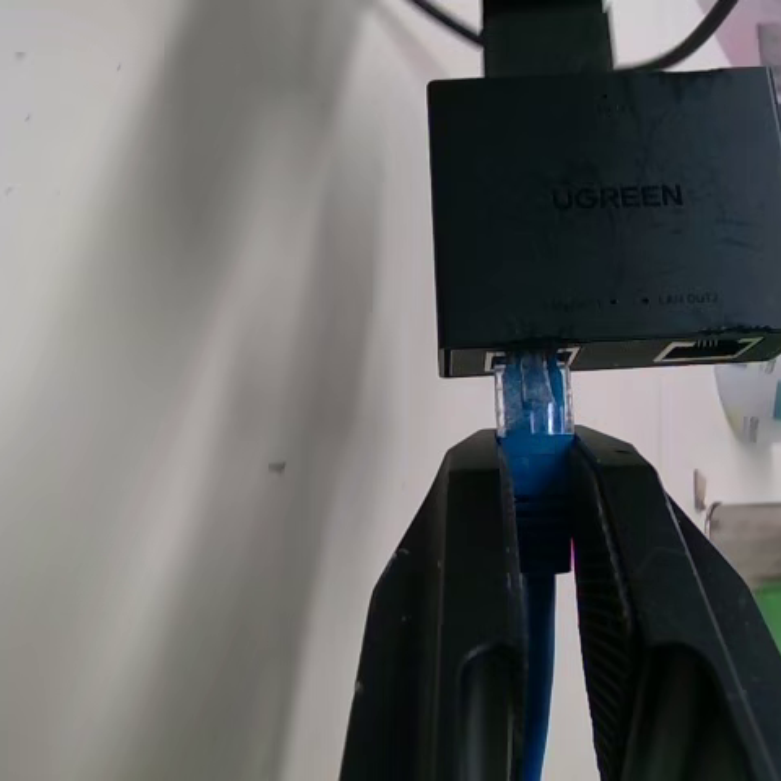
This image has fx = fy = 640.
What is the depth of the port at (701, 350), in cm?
10.1
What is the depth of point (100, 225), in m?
0.13
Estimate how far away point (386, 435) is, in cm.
18.3
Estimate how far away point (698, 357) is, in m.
0.10
